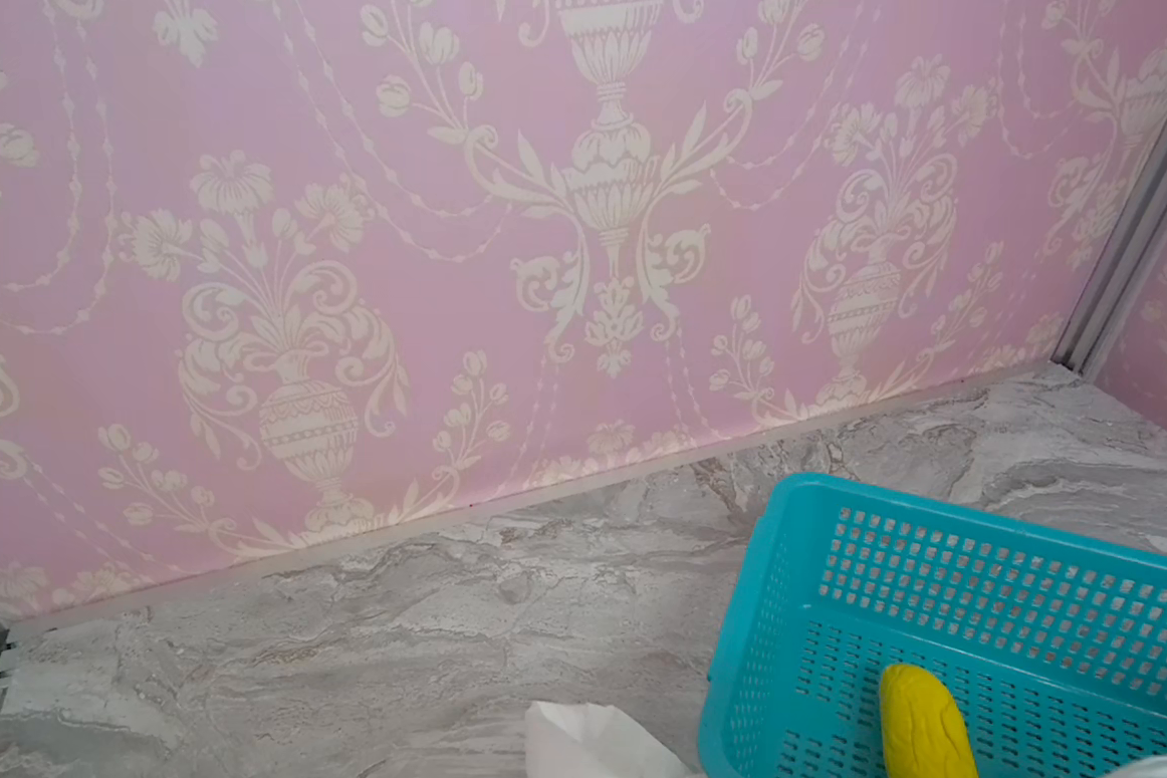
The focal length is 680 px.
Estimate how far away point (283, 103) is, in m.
0.46
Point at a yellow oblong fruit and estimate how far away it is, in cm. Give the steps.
Pixel: (923, 730)
Opposite edges: (887, 770), (971, 749)
Size in the image = √((971 - 887)² + (770 - 749)²) = 87 px
True size ≈ 5.4 cm
Distance from the camera = focal length × true size / size in the image = 680 × 5.4 / 87 = 42.2 cm
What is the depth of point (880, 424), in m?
0.76
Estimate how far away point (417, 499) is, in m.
0.69
